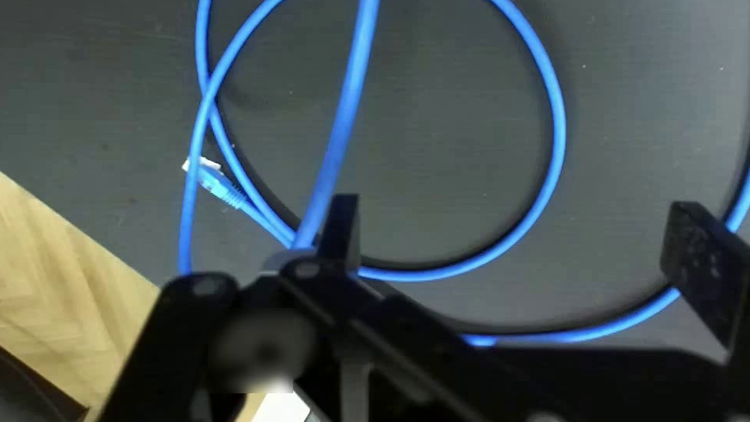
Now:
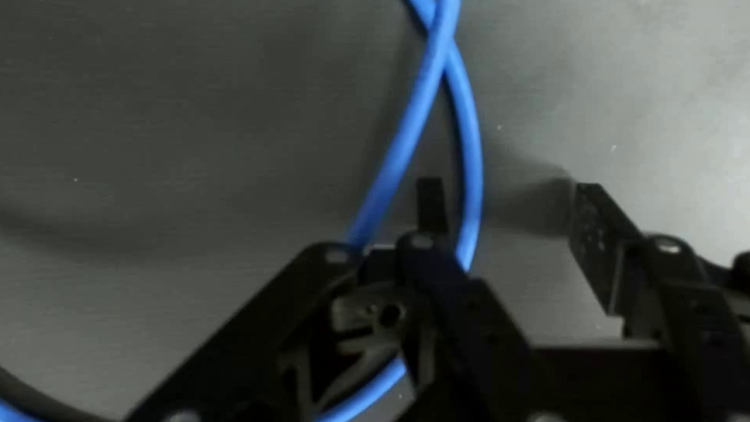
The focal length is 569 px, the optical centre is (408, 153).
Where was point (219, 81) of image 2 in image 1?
[353, 24]
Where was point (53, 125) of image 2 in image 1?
[278, 64]
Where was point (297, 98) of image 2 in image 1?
[396, 25]
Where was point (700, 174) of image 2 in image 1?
[663, 24]
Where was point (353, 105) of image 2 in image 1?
[427, 23]
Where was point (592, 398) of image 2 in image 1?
on the gripper
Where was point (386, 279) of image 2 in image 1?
on the gripper
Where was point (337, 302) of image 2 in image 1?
on the gripper
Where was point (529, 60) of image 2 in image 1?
out of view
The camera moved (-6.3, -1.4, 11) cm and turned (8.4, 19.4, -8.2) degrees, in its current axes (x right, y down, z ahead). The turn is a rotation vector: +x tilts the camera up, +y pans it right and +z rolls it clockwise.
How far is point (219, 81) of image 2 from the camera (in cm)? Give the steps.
Same point in image 1: (353, 24)
Lens distortion: small
With the camera's turn undone = (353, 24) rotated by (-8.4, -19.4, 8.2) degrees = (163, 81)
Disparity in x = 163 − 219 = -56 px
Pixels from centre = 163 − 408 = -245 px
Depth = (focal length × move right − pixels from centre × move ahead) / disparity = (569 × (-6.3) − (-245) × 11) / (-56) = (-3584.7 − (-2695)) / (-56) = -889.7 / (-56) = 15.9 cm
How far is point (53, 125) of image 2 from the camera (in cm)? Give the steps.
Same point in image 1: (278, 64)
Lens distortion: small
With the camera's turn undone = (278, 64) rotated by (-8.4, -19.4, 8.2) degrees = (64, 107)
Disparity in y = 107 − 125 = -18 px
Pixels from centre = 107 − 153 = -46 px
Depth = (focal length × move down − pixels from centre × move ahead) / disparity = (569 × (-1.4) − (-46) × 11) / (-18) = (-796.6 − (-506)) / (-18) = -290.6 / (-18) = 16.1 cm
